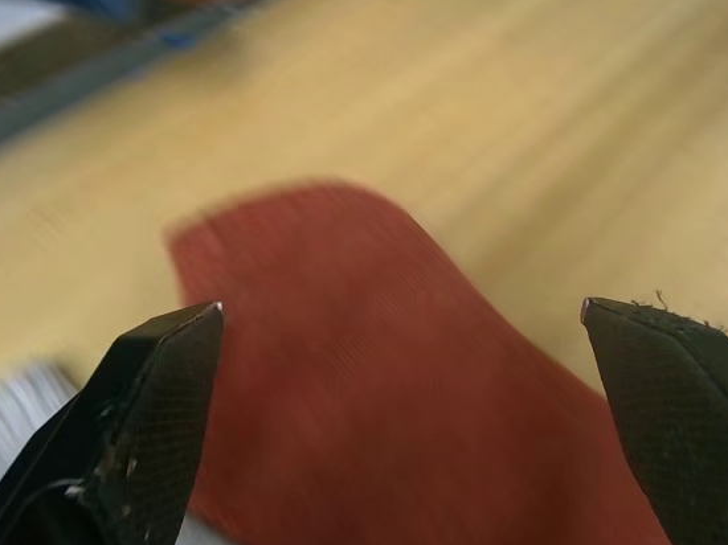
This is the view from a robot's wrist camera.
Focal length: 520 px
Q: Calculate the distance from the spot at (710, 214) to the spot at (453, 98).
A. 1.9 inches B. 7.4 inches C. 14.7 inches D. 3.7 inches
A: D
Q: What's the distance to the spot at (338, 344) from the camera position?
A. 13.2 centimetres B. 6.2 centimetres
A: A
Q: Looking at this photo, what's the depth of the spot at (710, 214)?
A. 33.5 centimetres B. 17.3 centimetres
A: B
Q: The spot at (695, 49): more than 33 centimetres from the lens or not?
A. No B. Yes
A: A
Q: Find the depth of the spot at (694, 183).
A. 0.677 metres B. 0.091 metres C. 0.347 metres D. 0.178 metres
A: D
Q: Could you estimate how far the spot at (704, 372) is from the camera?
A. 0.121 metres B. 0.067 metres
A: B
